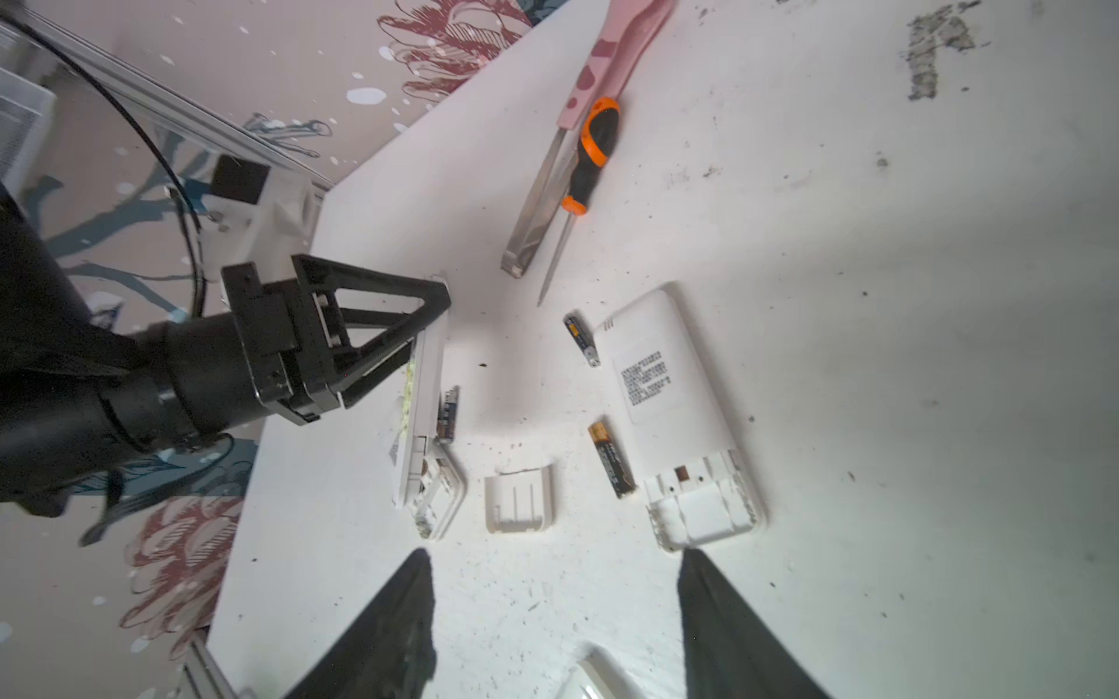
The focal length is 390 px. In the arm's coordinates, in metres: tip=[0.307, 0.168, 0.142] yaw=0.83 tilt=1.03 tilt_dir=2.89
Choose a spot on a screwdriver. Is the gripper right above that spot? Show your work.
Screwdriver: pixel (600, 129)
Where the gripper would land: (720, 541)
Error right in the image ≈ -0.035 m
Error up in the image ≈ 0.254 m
Image right, in the arm's axes = (cos(yaw), sin(yaw)) = (cos(0.83), sin(0.83)) = (0.675, 0.738)
Image up, in the arm's axes = (-sin(yaw), cos(yaw)) = (-0.738, 0.675)
Move = error right × image right + error up × image up = -0.035 × (0.675, 0.738) + 0.254 × (-0.738, 0.675) = (-0.211, 0.146) m
Target = tip + move = (0.307, 0.168) + (-0.211, 0.146) = (0.096, 0.314) m
Length of the move = √((-0.211)² + 0.146²) = 0.257 m
Lined up (within 0.02 m)? 0.257 ≥ 0.02, so no
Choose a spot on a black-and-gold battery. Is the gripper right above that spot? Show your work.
Black-and-gold battery: pixel (608, 452)
Where the gripper would land: (720, 541)
Error right in the image ≈ -0.055 m
Error up in the image ≈ 0.044 m
Image right, in the arm's axes = (cos(yaw), sin(yaw)) = (cos(0.83), sin(0.83)) = (0.675, 0.738)
Image up, in the arm's axes = (-sin(yaw), cos(yaw)) = (-0.738, 0.675)
Move = error right × image right + error up × image up = -0.055 × (0.675, 0.738) + 0.044 × (-0.738, 0.675) = (-0.070, -0.011) m
Target = tip + move = (0.307, 0.168) + (-0.070, -0.011) = (0.237, 0.157) m
Length of the move = √((-0.070)² + (-0.011)²) = 0.071 m
Lined up (within 0.02 m)? 0.071 ≥ 0.02, so no
